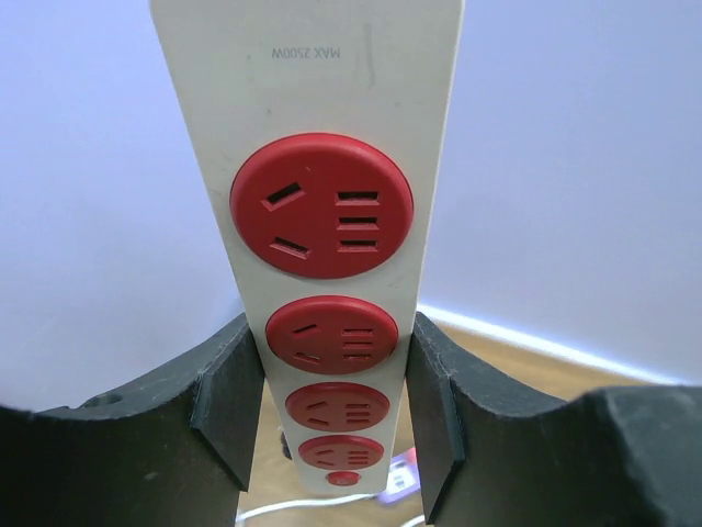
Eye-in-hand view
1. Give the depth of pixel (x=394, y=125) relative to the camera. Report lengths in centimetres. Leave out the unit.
8.2
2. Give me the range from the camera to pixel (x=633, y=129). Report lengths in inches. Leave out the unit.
17.5
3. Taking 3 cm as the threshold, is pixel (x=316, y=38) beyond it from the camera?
Yep.
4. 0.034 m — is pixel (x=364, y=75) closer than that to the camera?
Nope.
